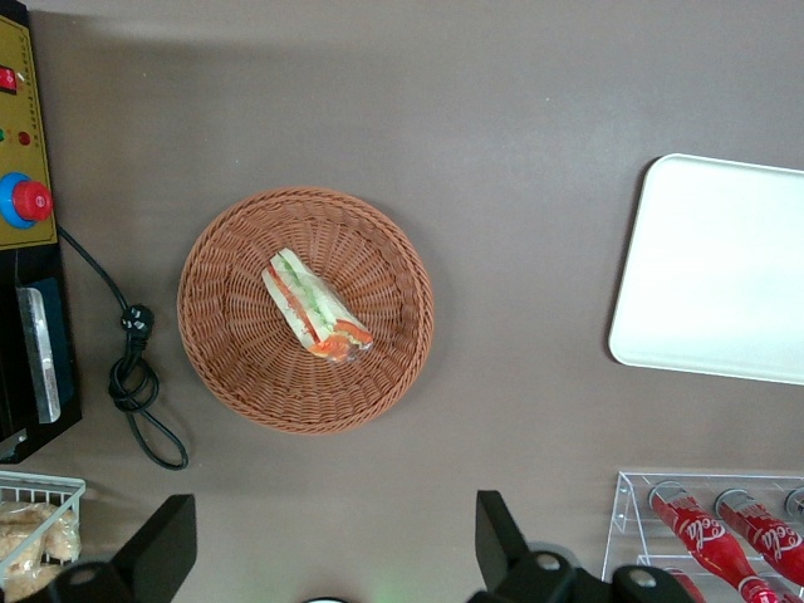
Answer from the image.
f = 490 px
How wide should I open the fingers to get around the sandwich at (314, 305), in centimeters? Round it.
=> 6 centimeters or so.
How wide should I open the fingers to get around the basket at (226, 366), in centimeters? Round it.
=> 29 centimeters or so.
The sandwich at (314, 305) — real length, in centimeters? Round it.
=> Probably 14 centimeters.
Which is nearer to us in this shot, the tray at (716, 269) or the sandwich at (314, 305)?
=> The sandwich is nearer the lens.
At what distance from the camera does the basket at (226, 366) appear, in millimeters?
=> Maybe 587 millimeters.
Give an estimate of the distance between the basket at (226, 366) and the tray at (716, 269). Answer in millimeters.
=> It comes to 617 millimeters.
